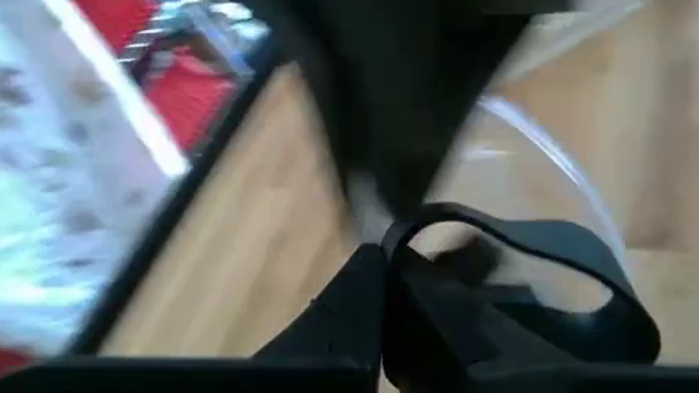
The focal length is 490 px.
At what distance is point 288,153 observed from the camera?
45.5 cm

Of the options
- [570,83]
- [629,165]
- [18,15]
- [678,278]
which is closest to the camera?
[678,278]

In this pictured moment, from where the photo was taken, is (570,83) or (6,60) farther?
(6,60)

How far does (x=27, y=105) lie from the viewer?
1.192 m

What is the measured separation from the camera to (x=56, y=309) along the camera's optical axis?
127.5cm

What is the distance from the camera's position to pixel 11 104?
3.838 feet

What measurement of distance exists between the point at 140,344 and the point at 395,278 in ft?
1.215

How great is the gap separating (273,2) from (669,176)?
0.757 feet

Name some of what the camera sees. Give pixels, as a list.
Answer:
- dark band (518, 270)

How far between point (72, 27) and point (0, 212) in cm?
49.9

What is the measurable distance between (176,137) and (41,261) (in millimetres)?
567

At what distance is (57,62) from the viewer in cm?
121.2

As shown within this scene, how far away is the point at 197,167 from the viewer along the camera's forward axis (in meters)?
0.506

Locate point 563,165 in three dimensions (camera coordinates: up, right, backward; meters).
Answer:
(0.018, 0.125, -0.285)

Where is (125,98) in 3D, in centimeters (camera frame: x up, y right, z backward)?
(27.0, -61.6, -131.2)

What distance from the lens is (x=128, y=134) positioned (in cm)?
135.9

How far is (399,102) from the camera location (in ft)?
0.353

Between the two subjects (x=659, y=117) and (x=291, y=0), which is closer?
(x=291, y=0)
